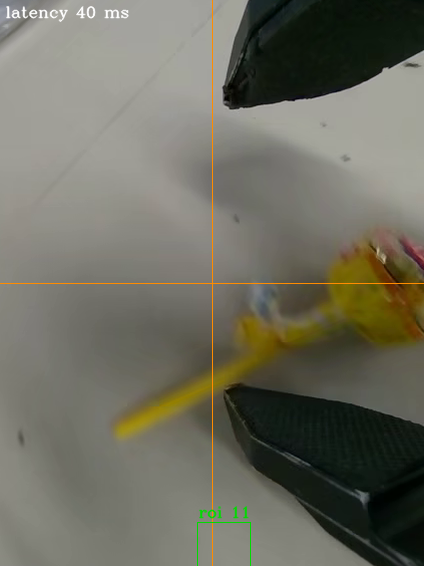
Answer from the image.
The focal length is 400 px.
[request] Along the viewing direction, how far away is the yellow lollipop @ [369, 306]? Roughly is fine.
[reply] 9 cm
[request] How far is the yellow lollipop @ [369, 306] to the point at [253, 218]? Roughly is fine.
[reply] 4 cm
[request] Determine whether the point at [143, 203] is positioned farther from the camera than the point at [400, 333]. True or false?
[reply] True
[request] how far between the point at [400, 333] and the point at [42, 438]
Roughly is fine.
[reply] 9 cm
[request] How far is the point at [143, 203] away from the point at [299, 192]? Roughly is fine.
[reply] 5 cm
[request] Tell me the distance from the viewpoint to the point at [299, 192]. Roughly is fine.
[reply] 11 cm
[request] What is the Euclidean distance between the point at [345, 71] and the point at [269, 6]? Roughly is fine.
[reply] 2 cm
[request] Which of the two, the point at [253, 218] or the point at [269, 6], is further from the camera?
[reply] The point at [253, 218]
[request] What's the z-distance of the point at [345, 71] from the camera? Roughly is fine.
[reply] 8 cm
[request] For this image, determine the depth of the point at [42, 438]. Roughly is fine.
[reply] 11 cm
